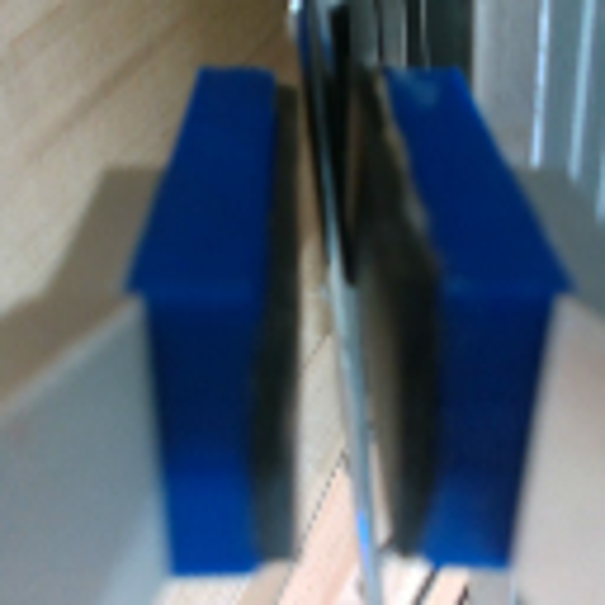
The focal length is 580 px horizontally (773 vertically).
**Which is at a greater distance from the camera, the point at <323, 371> or the point at <77, 96>?**
The point at <323, 371> is further.

**From where this photo was taken, how far away is the point at <77, 134>?**
It's 140 mm away.

**The point at <323, 371> is how far from the point at <77, 96>?**
Somewhere around 140 mm.

